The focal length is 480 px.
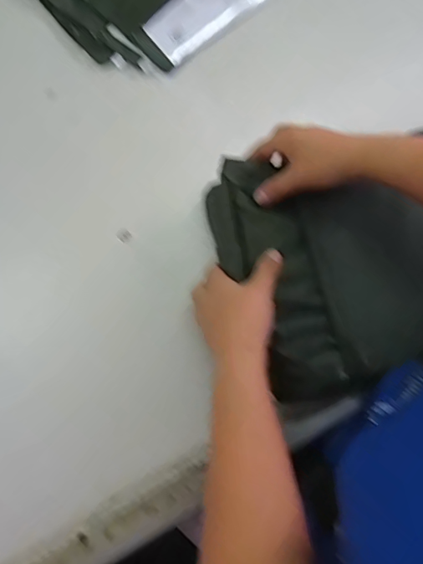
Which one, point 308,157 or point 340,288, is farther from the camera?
point 340,288

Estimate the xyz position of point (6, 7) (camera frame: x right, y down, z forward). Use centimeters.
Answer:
(-28.3, -37.7, 60.6)

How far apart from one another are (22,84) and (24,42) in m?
0.061

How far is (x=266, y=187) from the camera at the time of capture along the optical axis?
1.601 feet

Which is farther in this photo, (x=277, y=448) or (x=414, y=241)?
(x=414, y=241)

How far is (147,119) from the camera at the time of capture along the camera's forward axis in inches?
23.42

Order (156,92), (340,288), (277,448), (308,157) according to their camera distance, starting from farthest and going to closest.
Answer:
1. (156,92)
2. (340,288)
3. (308,157)
4. (277,448)

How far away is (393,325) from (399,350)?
24 millimetres

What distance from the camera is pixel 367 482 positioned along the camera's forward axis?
31.1 centimetres

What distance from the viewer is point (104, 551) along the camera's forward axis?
509 mm

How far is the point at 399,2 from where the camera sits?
62.7 centimetres

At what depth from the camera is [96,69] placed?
0.595 metres

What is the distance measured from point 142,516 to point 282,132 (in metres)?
0.413

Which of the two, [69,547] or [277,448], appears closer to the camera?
[277,448]

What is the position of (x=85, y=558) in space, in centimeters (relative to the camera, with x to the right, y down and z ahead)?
(-12.4, 26.4, 50.6)

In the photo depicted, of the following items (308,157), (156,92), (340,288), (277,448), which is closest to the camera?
(277,448)

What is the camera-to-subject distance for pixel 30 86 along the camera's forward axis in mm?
592

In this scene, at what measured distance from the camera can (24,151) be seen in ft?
1.941

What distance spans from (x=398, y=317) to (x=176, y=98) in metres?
0.365

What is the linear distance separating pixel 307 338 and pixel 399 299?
0.101m

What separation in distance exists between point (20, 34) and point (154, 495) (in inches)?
22.87

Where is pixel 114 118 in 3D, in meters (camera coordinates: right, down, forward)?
(-0.125, -0.211, 0.595)

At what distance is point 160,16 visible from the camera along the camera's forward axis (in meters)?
0.596
